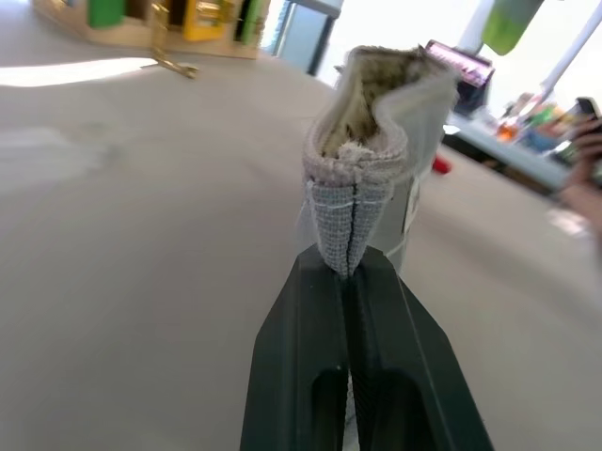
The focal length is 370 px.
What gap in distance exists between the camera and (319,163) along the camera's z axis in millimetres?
68

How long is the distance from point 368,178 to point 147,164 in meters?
0.209

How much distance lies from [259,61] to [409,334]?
660 mm

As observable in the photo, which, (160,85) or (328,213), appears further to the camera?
(160,85)

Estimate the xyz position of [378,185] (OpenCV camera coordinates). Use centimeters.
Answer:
(1.4, -0.8, 6.9)

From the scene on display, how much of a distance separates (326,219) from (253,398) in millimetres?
34

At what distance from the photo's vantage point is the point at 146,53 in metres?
0.432

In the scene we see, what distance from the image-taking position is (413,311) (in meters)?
0.067

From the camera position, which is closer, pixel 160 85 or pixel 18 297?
pixel 18 297

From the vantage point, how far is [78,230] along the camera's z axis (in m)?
0.175

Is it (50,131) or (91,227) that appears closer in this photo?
(91,227)

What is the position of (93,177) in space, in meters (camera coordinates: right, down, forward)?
(-0.119, -0.030, 0.211)

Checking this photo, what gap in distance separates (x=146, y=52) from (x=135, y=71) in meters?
0.086

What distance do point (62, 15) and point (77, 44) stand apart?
0.184 feet

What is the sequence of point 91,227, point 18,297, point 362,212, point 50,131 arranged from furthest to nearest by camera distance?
1. point 50,131
2. point 91,227
3. point 18,297
4. point 362,212

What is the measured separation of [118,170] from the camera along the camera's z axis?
22.5 cm

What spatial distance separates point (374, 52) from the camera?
0.456ft

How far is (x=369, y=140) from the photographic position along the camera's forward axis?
90mm

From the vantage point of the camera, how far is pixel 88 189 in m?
0.201

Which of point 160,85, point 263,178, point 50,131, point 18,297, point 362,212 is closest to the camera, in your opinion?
point 362,212

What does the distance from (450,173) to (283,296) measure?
1.683 ft

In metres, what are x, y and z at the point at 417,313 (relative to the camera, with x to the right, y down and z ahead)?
(0.021, 0.015, 0.067)

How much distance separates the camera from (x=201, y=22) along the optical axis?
19.19 inches
